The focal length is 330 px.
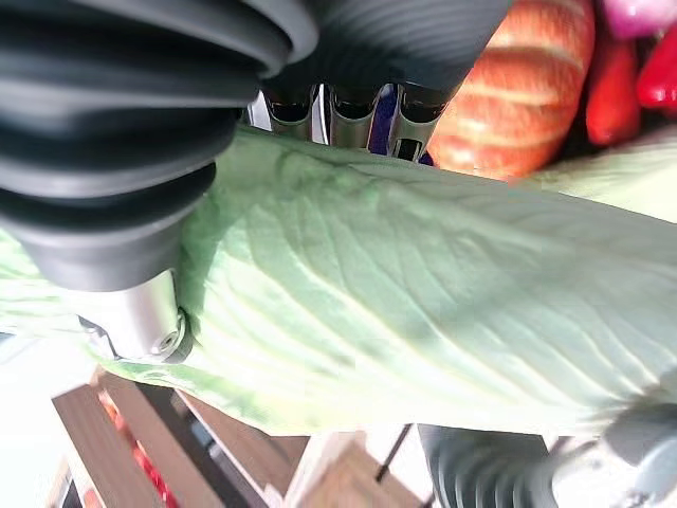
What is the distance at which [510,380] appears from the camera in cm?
9.2

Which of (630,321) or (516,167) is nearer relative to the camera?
(630,321)

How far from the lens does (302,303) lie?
0.289ft

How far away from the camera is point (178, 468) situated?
1.750ft

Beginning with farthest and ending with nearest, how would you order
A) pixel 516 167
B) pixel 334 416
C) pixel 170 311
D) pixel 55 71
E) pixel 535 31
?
pixel 516 167 > pixel 535 31 > pixel 334 416 > pixel 170 311 > pixel 55 71

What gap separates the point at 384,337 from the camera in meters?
0.090

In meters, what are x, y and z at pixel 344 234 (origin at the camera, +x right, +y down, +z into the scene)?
(0.006, -0.009, 0.087)

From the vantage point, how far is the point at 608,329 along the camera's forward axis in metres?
0.086

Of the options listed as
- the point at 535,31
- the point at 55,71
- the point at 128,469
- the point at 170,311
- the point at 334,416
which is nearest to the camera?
the point at 55,71

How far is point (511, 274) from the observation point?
3.46 inches

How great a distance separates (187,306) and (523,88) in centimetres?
31.9

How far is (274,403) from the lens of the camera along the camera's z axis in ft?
0.341

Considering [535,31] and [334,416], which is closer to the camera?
[334,416]

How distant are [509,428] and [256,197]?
10.1cm

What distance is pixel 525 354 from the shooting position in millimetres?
89

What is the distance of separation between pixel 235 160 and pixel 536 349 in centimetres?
9.4

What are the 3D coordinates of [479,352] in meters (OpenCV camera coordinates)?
(0.042, 0.022, 0.090)

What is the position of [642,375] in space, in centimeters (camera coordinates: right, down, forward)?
(8.4, 2.7, 8.7)

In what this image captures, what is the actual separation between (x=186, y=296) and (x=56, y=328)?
37mm

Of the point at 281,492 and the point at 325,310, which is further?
the point at 281,492

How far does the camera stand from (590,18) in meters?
0.263

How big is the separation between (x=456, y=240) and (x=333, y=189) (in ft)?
0.115
